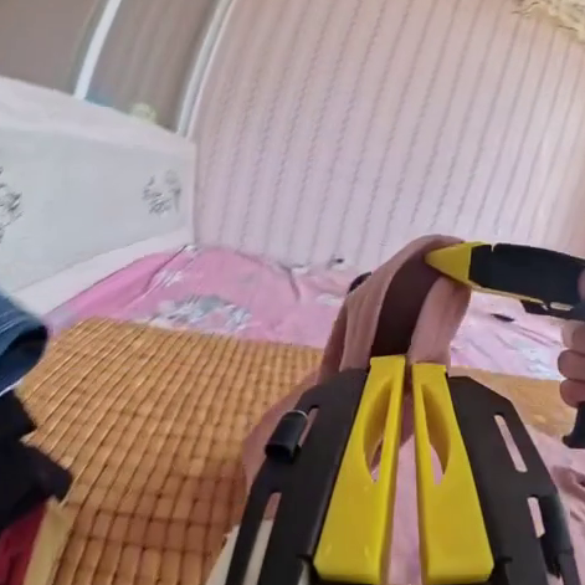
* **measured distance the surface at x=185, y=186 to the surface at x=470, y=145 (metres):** 1.66
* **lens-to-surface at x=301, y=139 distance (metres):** 1.96
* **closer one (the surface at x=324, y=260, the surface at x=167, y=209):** surface at x=167, y=209
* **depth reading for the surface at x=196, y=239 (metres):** 2.15
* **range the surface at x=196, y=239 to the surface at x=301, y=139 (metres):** 0.82
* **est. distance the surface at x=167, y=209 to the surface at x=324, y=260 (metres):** 0.95
